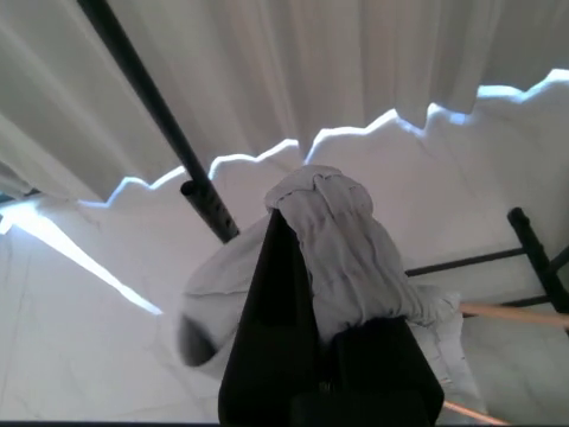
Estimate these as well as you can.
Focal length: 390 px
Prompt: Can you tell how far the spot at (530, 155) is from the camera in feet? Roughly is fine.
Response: around 4 feet

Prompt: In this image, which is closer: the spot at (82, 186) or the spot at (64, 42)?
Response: the spot at (64, 42)

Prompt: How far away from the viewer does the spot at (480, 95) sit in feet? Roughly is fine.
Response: around 5 feet

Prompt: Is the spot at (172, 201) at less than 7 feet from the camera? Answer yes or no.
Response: yes

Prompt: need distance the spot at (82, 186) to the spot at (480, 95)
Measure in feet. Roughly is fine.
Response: around 5 feet

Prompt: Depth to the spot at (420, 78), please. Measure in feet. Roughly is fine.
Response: around 4 feet

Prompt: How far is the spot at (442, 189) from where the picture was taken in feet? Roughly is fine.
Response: around 4 feet

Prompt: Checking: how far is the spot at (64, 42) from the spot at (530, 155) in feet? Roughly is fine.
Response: around 5 feet

